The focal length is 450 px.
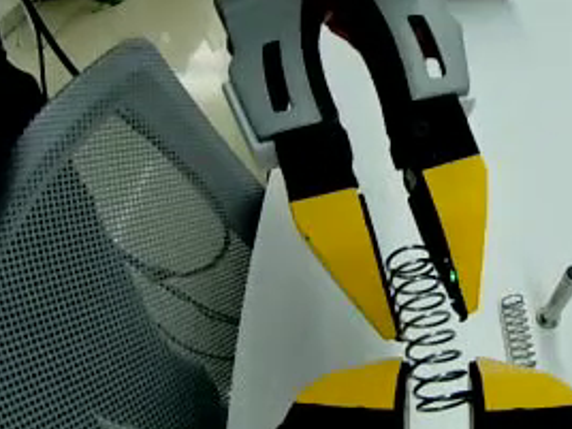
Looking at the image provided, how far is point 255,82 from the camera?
144 mm

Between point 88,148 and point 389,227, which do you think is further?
point 389,227

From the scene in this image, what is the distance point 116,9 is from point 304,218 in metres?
3.199

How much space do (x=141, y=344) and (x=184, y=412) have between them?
0.057 metres

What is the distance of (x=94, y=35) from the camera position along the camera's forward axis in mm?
2538

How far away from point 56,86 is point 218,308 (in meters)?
2.298

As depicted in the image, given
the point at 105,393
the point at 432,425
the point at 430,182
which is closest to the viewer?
the point at 430,182

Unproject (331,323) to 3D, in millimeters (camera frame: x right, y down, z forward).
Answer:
(27, 72, 293)

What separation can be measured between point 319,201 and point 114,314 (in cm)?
20.6

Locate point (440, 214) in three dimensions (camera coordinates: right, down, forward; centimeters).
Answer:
(4.4, 0.0, 12.4)

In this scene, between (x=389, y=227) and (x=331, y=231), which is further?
(x=389, y=227)

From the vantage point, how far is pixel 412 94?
0.438 ft

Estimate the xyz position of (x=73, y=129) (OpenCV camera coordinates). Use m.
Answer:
(-0.140, -0.047, 0.264)

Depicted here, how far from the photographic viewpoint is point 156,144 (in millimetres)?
316

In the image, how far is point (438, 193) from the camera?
0.411ft

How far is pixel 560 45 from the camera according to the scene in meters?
0.461

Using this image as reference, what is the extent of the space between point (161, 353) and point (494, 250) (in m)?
0.251

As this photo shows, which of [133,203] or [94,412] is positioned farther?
[133,203]

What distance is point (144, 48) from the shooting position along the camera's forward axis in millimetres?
292

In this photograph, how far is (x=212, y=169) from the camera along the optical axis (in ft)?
1.156

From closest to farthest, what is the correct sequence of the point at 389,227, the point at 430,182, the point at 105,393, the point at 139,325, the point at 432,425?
the point at 430,182 → the point at 432,425 → the point at 105,393 → the point at 139,325 → the point at 389,227

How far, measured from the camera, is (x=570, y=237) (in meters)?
0.293

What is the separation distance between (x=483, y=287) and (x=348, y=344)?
0.331 ft
